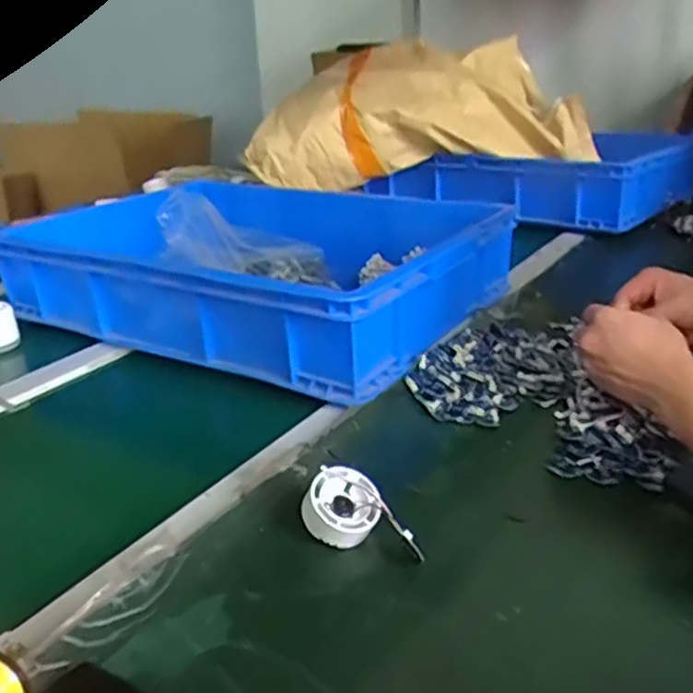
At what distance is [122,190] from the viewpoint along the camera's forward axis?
2440mm

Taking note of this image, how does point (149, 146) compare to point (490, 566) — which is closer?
point (490, 566)

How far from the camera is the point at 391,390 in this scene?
2.367ft

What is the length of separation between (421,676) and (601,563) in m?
0.175

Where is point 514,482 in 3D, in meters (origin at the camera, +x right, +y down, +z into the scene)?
(0.141, 0.114, 0.596)

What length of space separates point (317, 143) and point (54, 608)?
102.5cm

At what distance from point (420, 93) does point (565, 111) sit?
0.264 m

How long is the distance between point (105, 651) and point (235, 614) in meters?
0.082

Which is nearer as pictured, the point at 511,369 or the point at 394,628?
the point at 394,628

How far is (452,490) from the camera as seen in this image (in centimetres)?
58.3

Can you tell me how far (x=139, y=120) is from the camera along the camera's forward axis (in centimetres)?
234.5

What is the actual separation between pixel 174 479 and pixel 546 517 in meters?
0.705

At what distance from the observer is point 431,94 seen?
1.318 meters

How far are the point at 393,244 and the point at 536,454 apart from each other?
18.19 inches

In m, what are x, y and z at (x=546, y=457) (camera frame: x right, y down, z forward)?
(0.176, 0.098, 0.624)

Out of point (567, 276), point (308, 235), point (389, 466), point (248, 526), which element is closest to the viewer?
point (248, 526)

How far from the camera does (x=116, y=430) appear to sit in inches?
42.25

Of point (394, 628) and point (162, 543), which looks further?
point (162, 543)

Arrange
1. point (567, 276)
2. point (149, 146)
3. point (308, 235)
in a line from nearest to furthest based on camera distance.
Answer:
point (308, 235), point (567, 276), point (149, 146)

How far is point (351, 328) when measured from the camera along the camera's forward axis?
65.9 cm

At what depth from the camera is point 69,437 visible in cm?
107.1

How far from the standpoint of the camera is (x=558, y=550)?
20.34 inches

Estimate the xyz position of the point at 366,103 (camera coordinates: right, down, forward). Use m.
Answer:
(0.037, -0.449, 1.311)
